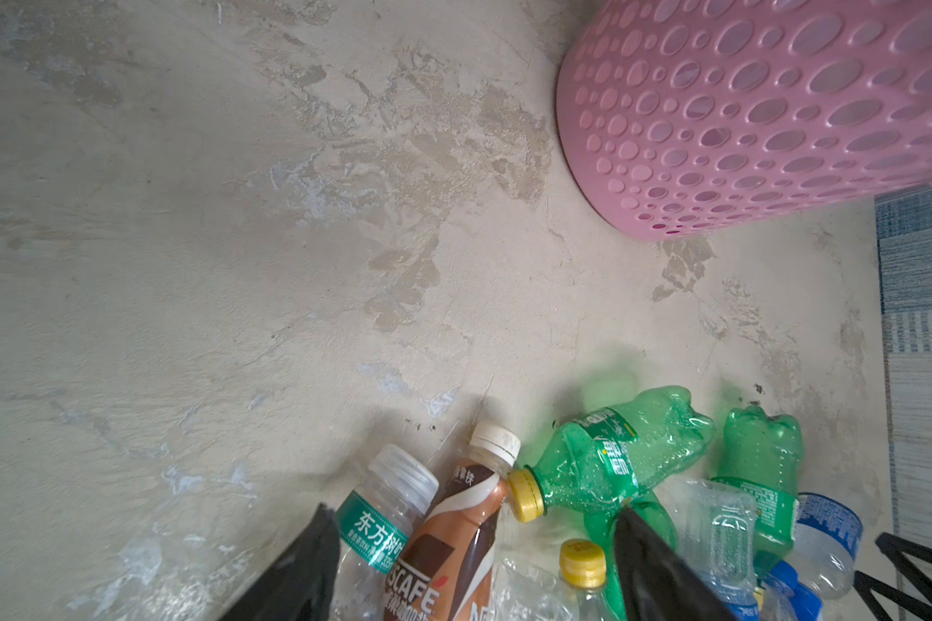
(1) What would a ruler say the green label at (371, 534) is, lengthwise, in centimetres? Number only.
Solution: 3.8
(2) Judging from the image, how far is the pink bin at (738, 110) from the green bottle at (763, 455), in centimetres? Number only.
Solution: 28.3
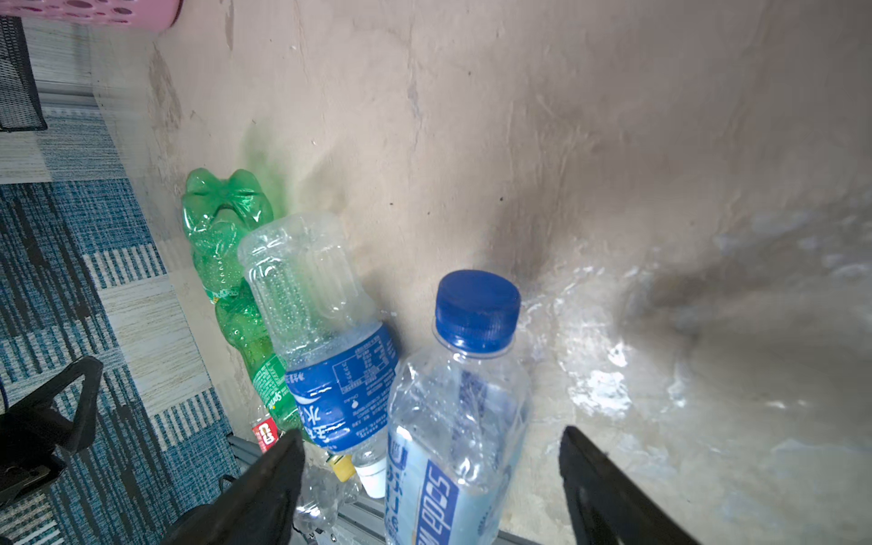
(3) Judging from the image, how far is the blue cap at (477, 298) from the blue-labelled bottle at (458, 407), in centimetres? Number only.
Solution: 4.0
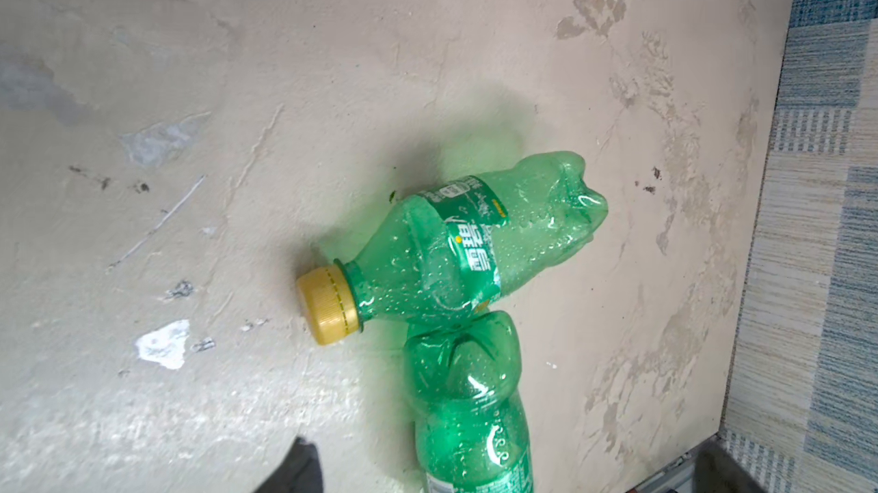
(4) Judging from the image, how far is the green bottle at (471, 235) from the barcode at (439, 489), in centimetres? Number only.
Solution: 12.4
